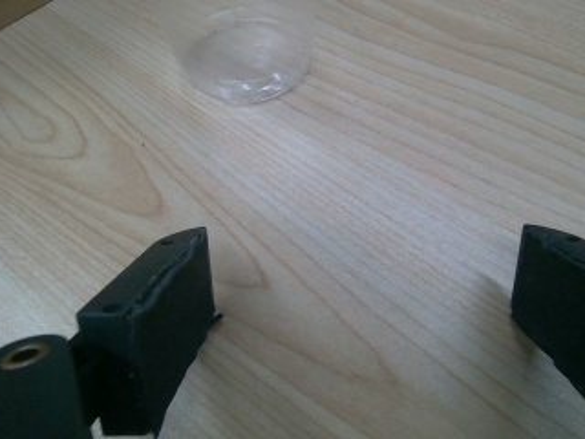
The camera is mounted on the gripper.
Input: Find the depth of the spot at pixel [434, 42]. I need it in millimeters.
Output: The camera is 150 mm from the spot at pixel [434, 42].
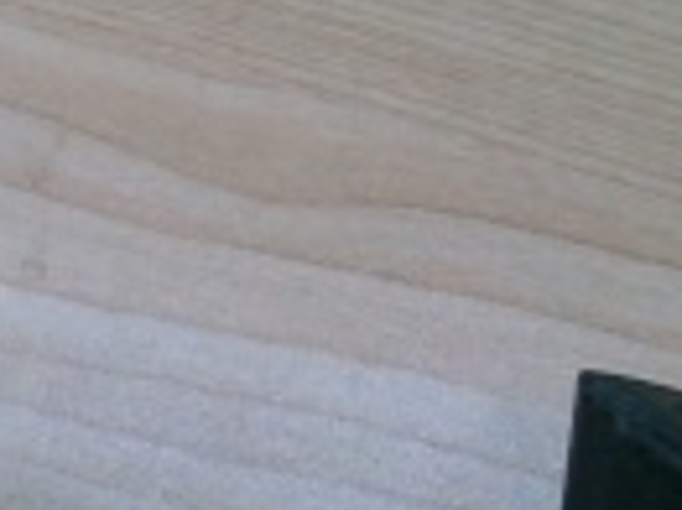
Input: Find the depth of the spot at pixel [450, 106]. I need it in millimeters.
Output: The camera is 148 mm from the spot at pixel [450, 106].
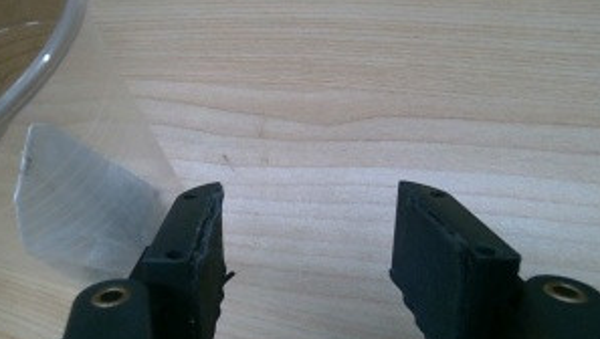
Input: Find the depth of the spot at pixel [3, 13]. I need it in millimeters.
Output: The camera is 198 mm from the spot at pixel [3, 13].
